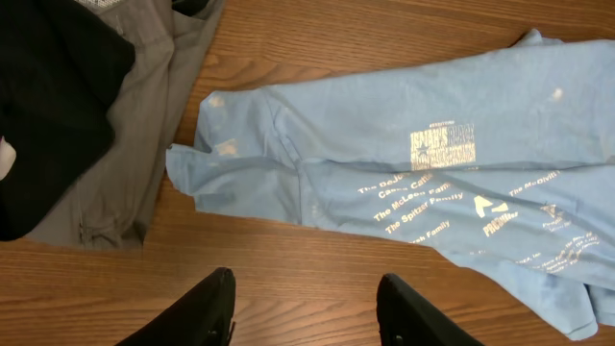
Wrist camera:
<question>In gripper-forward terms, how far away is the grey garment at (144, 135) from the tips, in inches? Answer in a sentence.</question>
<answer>Along the gripper's pointing direction, the grey garment at (144, 135) lies ahead of the fingertips by 7.4 inches.</answer>
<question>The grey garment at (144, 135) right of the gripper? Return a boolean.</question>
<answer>false</answer>
